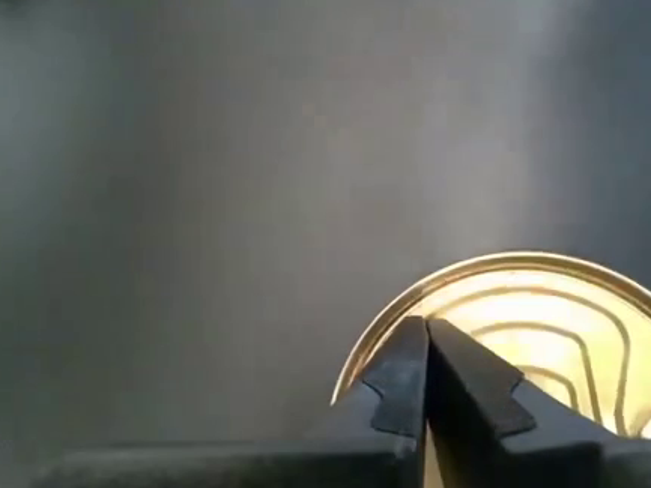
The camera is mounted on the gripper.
Depth of the surface at (x=263, y=304) from the viewer? -> Approximately 143 mm.
Depth of the surface at (x=81, y=368) from the viewer? -> Approximately 152 mm.
Depth of the green-labelled gold-lidded round tin at (x=555, y=350) from the viewer? -> Approximately 98 mm.
Depth of the surface at (x=310, y=171) from the viewer? -> Approximately 148 mm.
Depth of the surface at (x=197, y=29) from the viewer? -> Approximately 169 mm.
